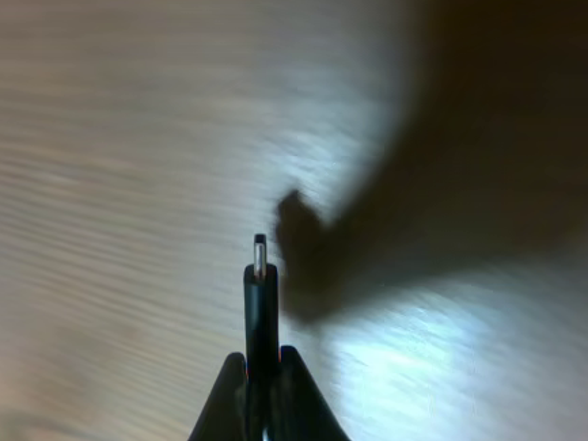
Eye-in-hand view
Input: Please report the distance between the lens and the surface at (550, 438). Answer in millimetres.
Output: 100mm
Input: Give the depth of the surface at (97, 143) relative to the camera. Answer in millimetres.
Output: 99mm
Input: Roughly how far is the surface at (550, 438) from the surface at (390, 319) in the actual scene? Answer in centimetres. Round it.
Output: 4cm
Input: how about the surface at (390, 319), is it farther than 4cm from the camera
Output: Yes
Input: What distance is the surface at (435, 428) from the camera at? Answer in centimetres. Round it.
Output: 11cm
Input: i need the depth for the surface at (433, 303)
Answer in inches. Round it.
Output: 4in
